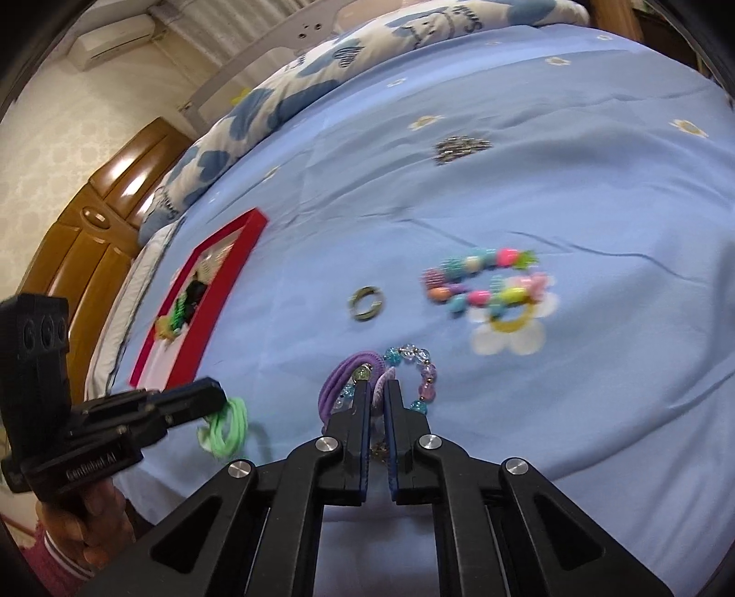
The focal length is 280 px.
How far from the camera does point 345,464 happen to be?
0.074 m

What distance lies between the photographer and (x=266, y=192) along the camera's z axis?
1.435 ft

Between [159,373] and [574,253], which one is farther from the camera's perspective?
[159,373]

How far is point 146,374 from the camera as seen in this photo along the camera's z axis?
0.349 metres

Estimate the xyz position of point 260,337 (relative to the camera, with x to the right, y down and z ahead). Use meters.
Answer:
(-0.096, 0.018, 0.228)

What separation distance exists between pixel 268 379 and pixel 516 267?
0.587 ft

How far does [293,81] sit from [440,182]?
2.691 feet

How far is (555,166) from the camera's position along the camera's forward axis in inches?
6.23

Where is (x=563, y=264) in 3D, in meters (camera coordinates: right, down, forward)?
(0.098, -0.027, 0.121)

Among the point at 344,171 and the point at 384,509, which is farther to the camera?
the point at 344,171

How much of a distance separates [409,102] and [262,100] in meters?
0.664

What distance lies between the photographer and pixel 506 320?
0.410 ft

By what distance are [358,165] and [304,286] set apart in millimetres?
182

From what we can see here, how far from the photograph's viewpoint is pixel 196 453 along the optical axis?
0.191 meters

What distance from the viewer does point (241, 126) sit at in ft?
2.403

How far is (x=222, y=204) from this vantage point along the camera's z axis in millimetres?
589

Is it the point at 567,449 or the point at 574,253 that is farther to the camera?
the point at 574,253
